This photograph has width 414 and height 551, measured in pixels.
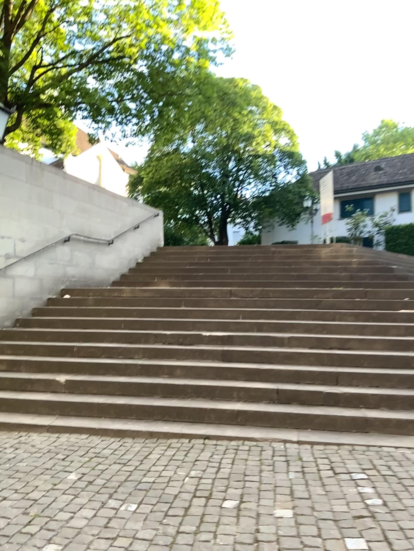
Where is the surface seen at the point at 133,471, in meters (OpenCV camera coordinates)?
(-0.54, 1.52, 3.45)

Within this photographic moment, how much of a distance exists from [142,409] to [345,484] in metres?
2.27

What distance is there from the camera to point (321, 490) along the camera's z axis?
10.1 feet

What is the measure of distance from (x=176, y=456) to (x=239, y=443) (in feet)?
1.97

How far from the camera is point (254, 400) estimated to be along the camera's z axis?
4.62 m

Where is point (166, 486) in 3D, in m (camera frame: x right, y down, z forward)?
(-0.28, 1.50, 3.18)

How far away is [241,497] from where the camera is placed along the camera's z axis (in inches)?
118

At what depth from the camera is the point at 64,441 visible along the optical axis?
4.15 m

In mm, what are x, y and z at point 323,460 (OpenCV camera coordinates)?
(918, 1498, 3588)

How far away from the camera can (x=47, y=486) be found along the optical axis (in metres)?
3.21

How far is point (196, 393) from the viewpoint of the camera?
189 inches

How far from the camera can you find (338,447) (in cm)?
386

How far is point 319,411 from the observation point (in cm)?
432

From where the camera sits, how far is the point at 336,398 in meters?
4.47
